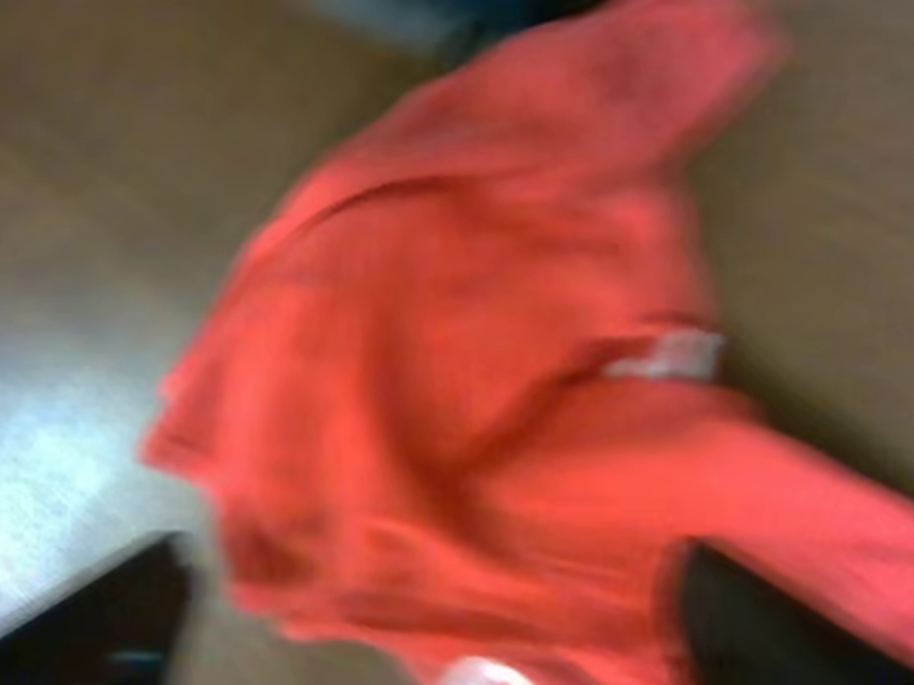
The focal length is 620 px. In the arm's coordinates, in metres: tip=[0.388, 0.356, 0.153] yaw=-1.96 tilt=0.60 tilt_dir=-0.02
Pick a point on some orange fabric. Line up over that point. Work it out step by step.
Orange fabric: pixel (467, 488)
Going straight down, the gripper lands at: (513, 488)
Offset right in the picture ~ -0.016 m
Offset up in the picture ~ -0.001 m
Picture right, in the arm's axes = (cos(yaw), sin(yaw)) = (cos(-1.96), sin(-1.96)) = (-0.379, -0.925)
Picture up, in the arm's axes = (-sin(yaw), cos(yaw)) = (0.925, -0.379)
Move = offset right * picture right + offset up * picture up = -0.016 * (-0.379, -0.925) + (-0.001) * (0.925, -0.379) = (0.005, 0.015) m
New position = tip + move = (0.388, 0.356) + (0.005, 0.015) = (0.393, 0.371) m
Distance to move = sqrt(0.005**2 + 0.015**2) = 0.016 m
Already lined up (within 0.02 m)? 0.016 < 0.02, so yes
